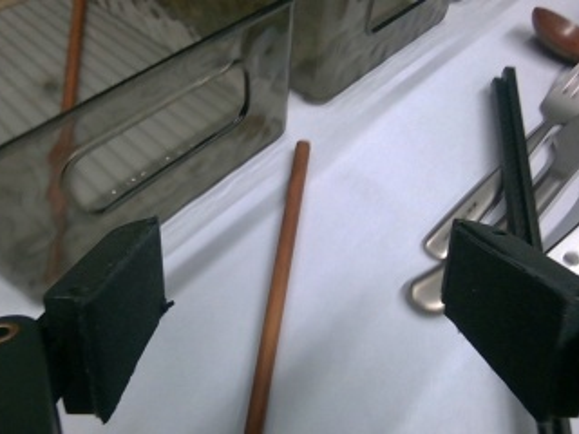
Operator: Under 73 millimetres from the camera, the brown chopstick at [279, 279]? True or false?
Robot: False
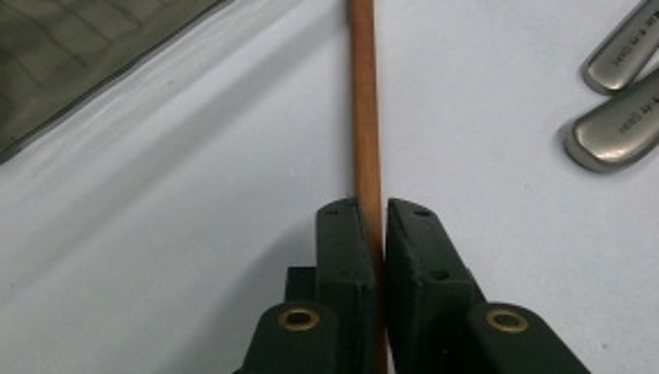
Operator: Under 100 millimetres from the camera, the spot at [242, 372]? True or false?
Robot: True
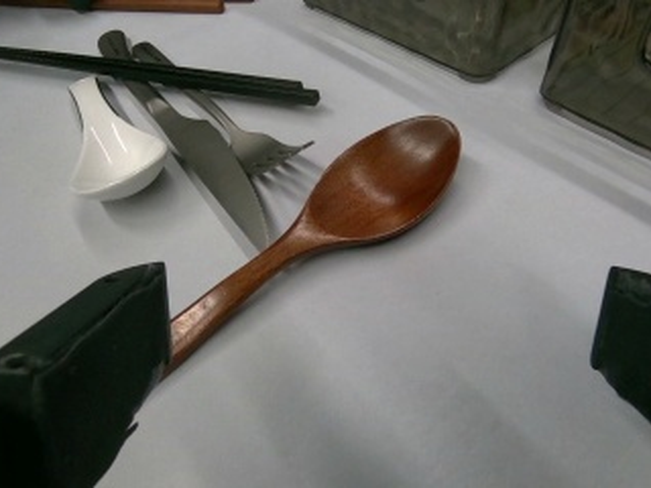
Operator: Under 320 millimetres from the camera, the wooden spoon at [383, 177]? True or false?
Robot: True
